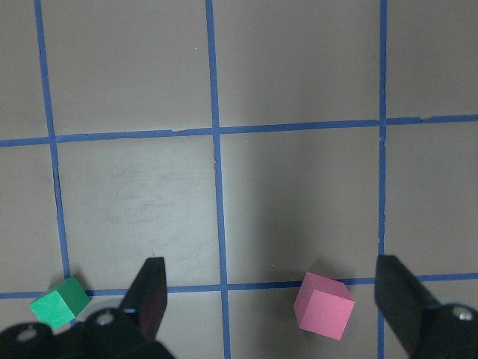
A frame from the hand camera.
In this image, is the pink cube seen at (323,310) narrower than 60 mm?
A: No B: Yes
A: No
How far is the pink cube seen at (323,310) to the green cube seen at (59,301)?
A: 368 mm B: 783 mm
A: 368 mm
